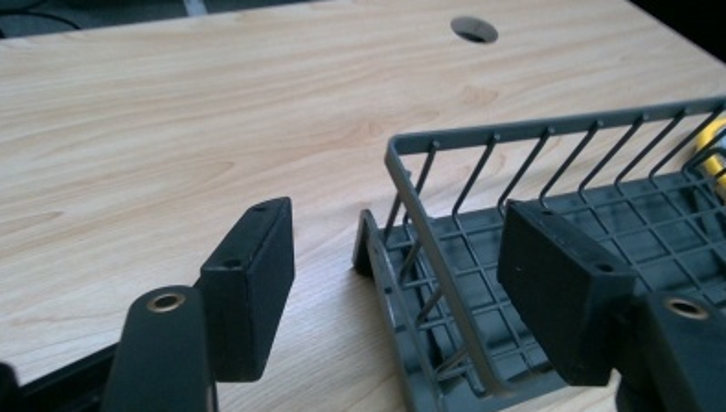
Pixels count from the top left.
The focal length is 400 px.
the spot at pixel x=256, y=65 depth (from camera) = 12.6 inches.
camera depth of the spot at pixel x=318, y=135 = 11.2 inches.
the spot at pixel x=272, y=120 range from camera = 11.3 inches.
more remote of the spot at pixel x=203, y=228 and the spot at pixel x=530, y=359 = The spot at pixel x=203, y=228.
the spot at pixel x=383, y=339 z distance from camera = 8.3 inches.
